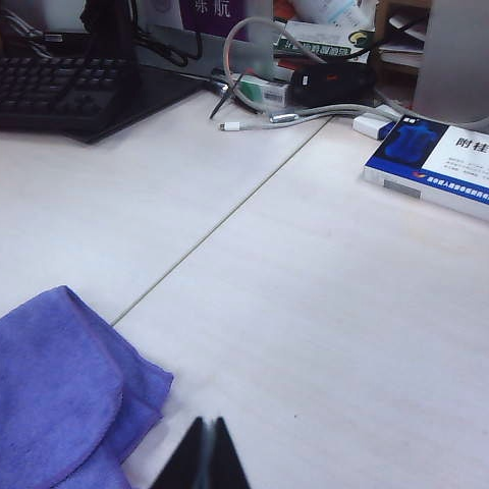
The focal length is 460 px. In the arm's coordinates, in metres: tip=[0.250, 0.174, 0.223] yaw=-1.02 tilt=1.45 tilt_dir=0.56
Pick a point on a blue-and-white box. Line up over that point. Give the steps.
Blue-and-white box: at (474, 169)
Spot straight below the gripper: below the image
Gap right in the image ≈ 0.216 m
Gap up in the image ≈ 0.360 m
Image right, in the arm's axes = (cos(yaw), sin(yaw)) = (cos(-1.02), sin(-1.02)) = (0.523, -0.852)
Image up, in the arm's axes = (-sin(yaw), cos(yaw)) = (0.852, 0.523)
Move = gap right * image right + gap up * image up = 0.216 * (0.523, -0.852) + 0.360 * (0.852, 0.523) = (0.420, 0.004) m
Goal = tip + move = (0.250, 0.174) + (0.420, 0.004) = (0.670, 0.178) m
Distance to move = sqrt(0.420^2 + 0.004^2) = 0.420 m
Lined up before the move (within 0.02 m)? 0.420 >= 0.02, so no
